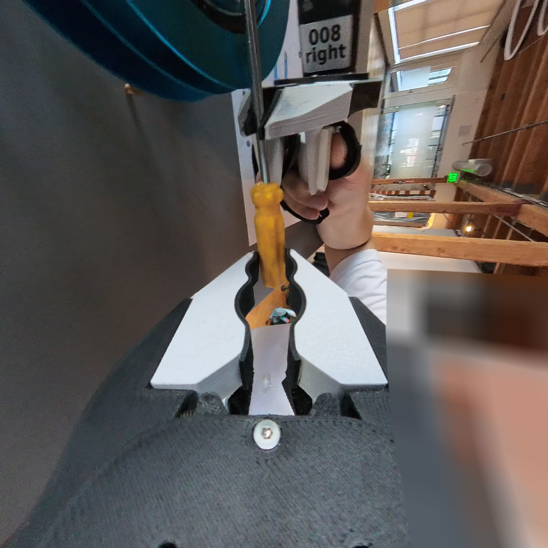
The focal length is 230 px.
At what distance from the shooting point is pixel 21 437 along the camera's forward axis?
0.104m

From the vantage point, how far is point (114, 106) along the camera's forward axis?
0.380 ft

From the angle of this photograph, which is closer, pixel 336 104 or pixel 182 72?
pixel 182 72

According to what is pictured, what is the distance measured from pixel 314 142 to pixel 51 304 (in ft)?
0.501

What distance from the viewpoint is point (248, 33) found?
77mm

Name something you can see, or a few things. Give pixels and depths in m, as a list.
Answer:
- thin steel shaft (255, 89): 0.088 m
- yellow handle (268, 234): 0.126 m
- grey panel (89, 207): 0.113 m
- blue-plated assembly (177, 44): 0.063 m

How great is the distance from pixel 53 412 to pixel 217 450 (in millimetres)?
120

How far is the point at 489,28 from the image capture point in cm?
489.2

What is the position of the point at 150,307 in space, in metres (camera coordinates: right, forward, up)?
(-0.081, 0.151, -0.022)

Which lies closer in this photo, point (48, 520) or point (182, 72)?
point (48, 520)

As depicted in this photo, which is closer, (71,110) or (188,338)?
(188,338)

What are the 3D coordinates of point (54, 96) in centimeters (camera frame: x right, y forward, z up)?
(-9.2, 9.6, 7.4)

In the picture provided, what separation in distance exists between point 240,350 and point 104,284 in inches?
3.85

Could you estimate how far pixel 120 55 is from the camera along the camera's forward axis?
0.065 meters

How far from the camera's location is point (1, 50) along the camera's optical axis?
3.24 inches

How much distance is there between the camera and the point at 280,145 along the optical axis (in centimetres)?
14.9

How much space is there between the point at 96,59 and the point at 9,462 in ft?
0.534

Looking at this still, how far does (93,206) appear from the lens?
0.114m
